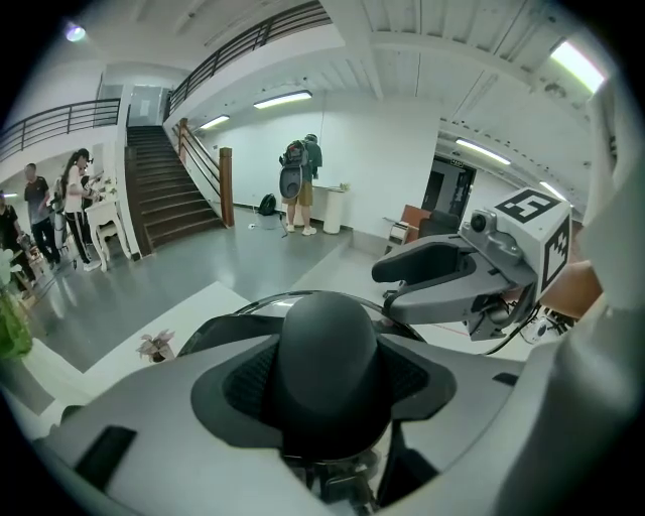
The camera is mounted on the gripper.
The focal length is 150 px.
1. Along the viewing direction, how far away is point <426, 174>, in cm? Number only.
200.4
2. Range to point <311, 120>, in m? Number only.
2.271
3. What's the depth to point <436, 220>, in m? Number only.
1.540
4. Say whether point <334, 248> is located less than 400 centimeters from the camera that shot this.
Yes
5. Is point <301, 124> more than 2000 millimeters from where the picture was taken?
Yes
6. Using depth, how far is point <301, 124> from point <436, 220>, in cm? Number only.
291.8
